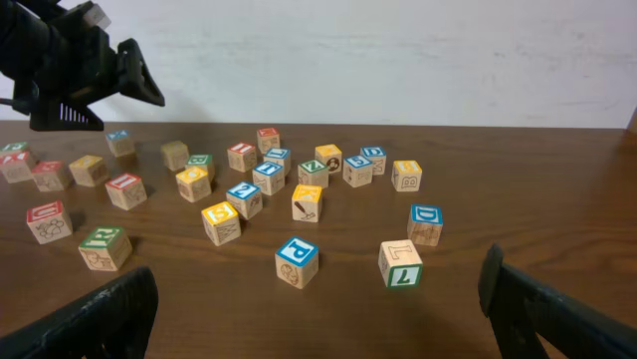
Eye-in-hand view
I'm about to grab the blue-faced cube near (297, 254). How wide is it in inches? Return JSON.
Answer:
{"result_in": 1.6}
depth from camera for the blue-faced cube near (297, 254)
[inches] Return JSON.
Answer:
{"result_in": 11.3}
